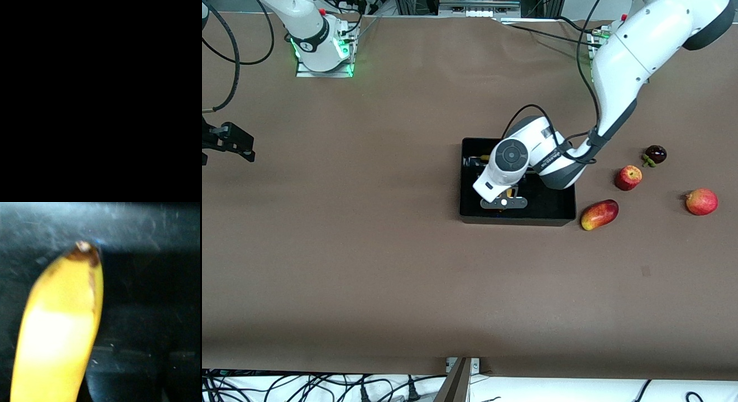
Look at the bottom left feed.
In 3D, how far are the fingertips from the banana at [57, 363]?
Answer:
about 62 millimetres
